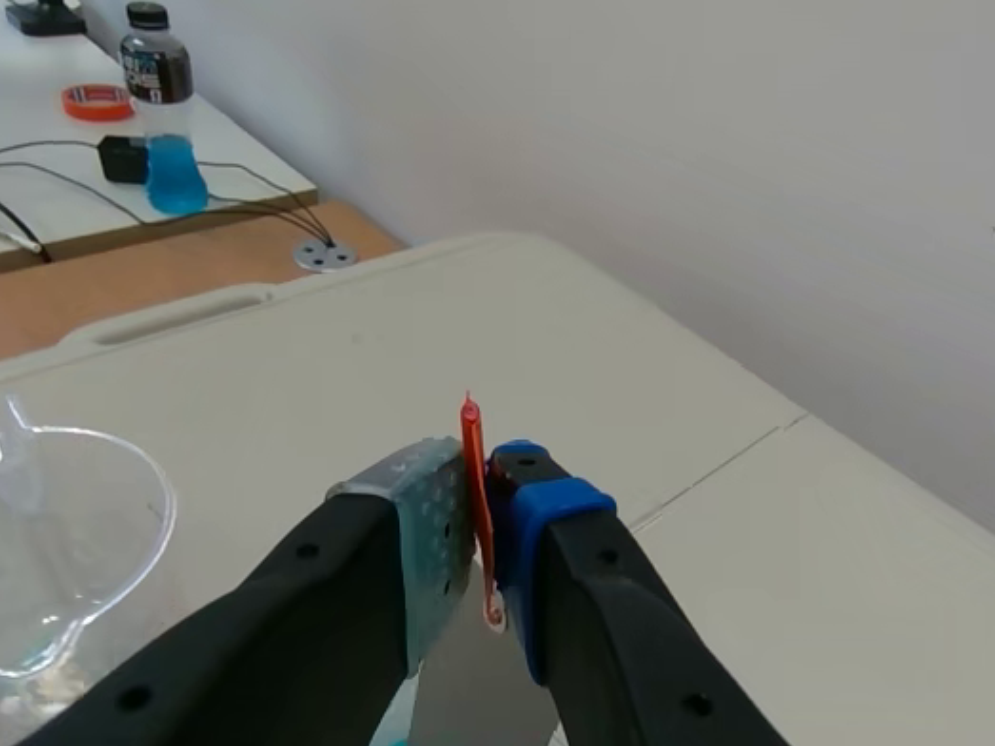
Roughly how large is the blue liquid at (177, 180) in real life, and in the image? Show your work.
Real span ~ 9.0 cm
Edges: (177, 136), (177, 214)
Span in pixels = 214 - 136 = 78 px
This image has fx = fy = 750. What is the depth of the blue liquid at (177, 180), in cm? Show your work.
Distance from the camera = focal length * real span / span in pixels = 750 * 9.0 / 78 = 86.5 cm
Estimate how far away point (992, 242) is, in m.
0.476
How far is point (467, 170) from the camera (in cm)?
80.7
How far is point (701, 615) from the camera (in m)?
0.349
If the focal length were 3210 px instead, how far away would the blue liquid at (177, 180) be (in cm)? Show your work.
Distance from the camera = focal length * real span / span in pixels = 3210 * 9.0 / 78 = 370.4 cm
